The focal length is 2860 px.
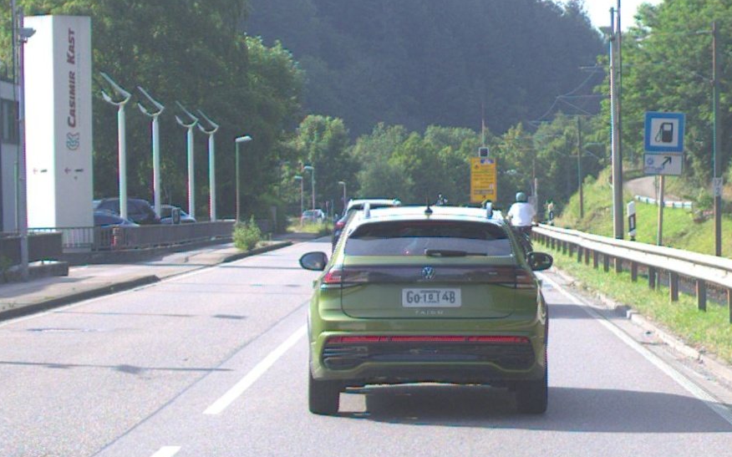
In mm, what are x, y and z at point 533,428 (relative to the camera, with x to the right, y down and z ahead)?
(1121, 1326, 19104)

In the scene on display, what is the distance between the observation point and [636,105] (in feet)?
168

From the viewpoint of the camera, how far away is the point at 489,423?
63.9 ft

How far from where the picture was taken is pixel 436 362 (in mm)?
19241

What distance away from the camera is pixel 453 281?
19315 mm

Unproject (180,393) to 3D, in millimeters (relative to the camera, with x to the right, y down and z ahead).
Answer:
(-1437, 1270, 22179)

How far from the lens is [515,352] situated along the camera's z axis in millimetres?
19266

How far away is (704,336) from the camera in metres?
30.2

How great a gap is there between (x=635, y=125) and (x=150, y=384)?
2866 centimetres

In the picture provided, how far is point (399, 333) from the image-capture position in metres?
19.3

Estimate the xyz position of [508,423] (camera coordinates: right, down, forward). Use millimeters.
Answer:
(970, 1322, 19463)

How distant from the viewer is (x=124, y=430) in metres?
18.8

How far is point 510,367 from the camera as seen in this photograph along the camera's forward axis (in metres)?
19.2

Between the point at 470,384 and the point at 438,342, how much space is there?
1.27ft
